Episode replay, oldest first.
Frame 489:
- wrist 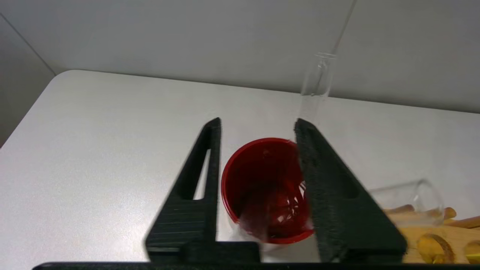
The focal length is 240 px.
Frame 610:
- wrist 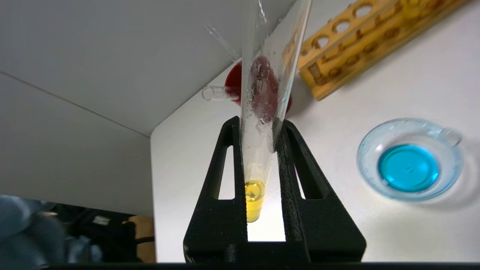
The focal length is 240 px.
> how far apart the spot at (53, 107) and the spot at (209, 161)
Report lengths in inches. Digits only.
14.4
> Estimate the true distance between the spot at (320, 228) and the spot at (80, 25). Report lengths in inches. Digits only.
19.8
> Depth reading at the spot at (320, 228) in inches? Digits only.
2.8
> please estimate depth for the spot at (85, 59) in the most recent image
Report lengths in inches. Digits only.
18.2
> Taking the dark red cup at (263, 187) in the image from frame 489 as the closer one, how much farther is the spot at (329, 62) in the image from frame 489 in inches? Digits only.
2.4
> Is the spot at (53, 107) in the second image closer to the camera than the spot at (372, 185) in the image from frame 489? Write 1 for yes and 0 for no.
0
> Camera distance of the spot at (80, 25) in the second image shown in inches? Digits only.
16.4
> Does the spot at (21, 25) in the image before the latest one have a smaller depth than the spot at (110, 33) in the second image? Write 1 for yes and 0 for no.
1
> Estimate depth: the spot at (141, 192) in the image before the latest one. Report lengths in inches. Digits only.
10.8
